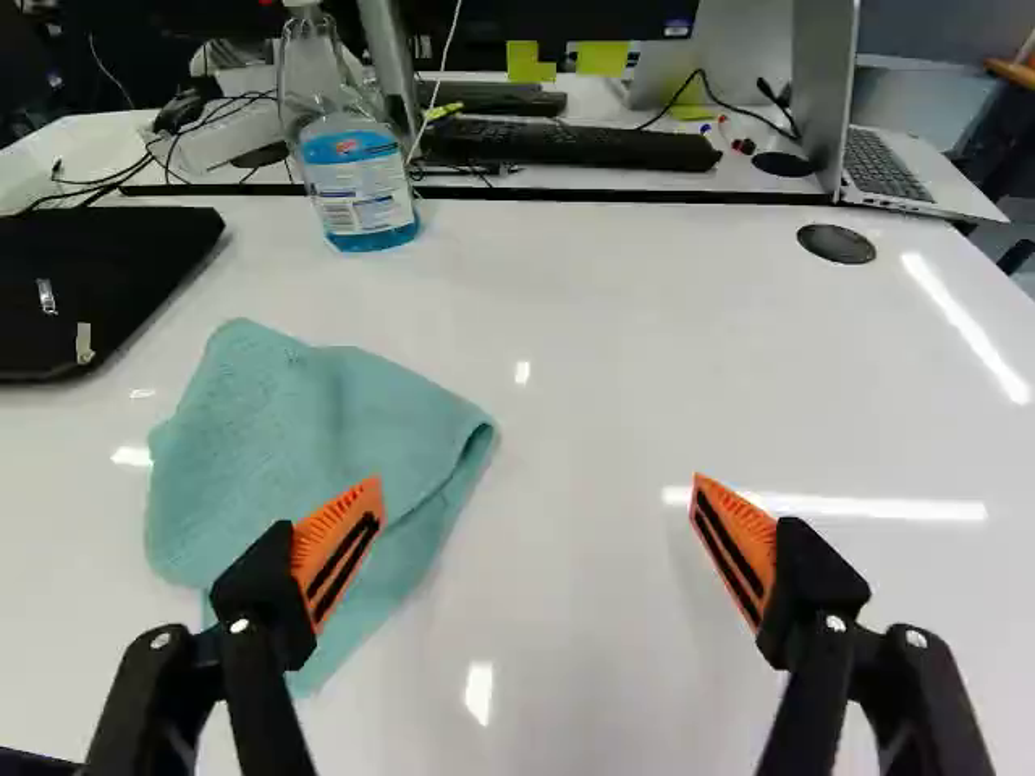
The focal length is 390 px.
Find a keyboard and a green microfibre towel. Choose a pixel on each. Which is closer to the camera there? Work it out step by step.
Keyboard: pixel (464, 141), depth ≈ 57.0 cm
Green microfibre towel: pixel (282, 421), depth ≈ 25.2 cm
Depths: 25.2 < 57.0
Answer: green microfibre towel
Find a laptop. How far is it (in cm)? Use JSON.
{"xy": [867, 165], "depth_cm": 56.0}
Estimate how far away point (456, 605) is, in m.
0.220
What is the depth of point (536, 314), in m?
0.388
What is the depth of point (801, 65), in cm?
58.7
